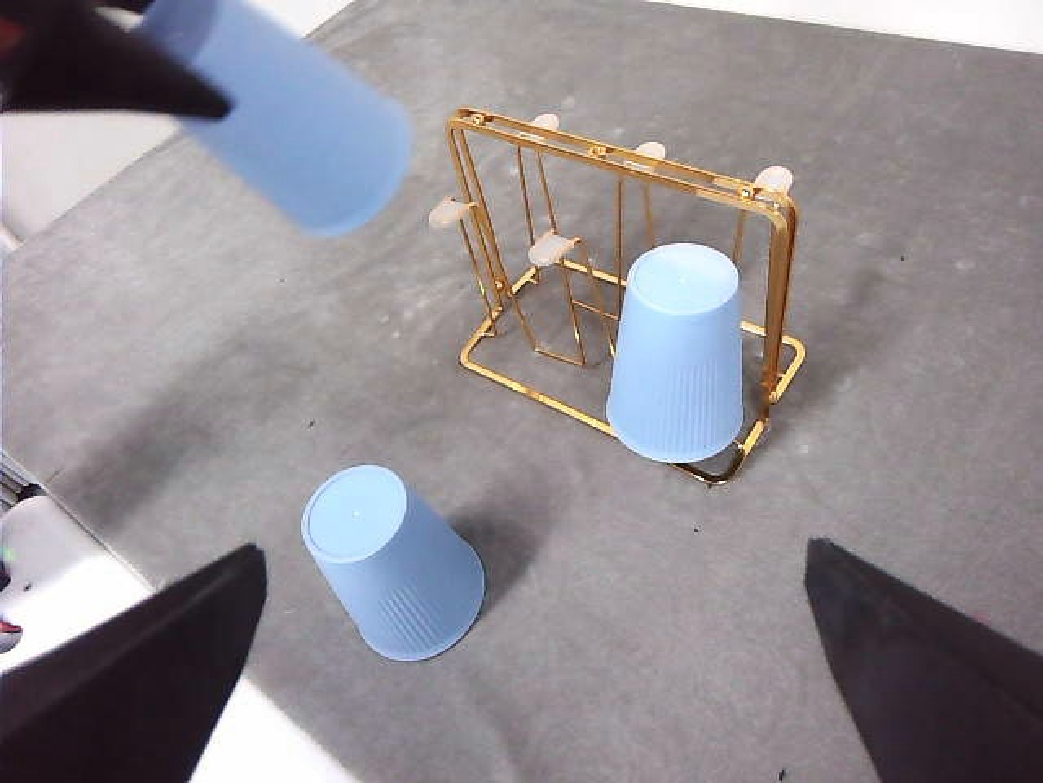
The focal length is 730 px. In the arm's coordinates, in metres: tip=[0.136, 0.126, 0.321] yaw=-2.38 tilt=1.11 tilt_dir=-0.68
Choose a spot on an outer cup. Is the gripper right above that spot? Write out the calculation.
Outer cup: at (675, 395)
Going straight down, the gripper lands: below the image
Error right in the image ≈ 0.027 m
Error up in the image ≈ 0.194 m
Image right, in the arm's axes = (cos(yaw), sin(yaw)) = (cos(-2.38), sin(-2.38)) = (-0.724, -0.690)
Image up, in the arm's axes = (-sin(yaw), cos(yaw)) = (0.690, -0.724)
Move = error right × image right + error up × image up = 0.027 × (-0.724, -0.690) + 0.194 × (0.690, -0.724) = (0.114, -0.159) m
Target = tip + move = (0.136, 0.126) + (0.114, -0.159) = (0.250, -0.033) m
Distance to move = √(0.114² + (-0.159)²) = 0.196 m
Lined up (within 0.02 m)? 0.196 ≥ 0.02, so no
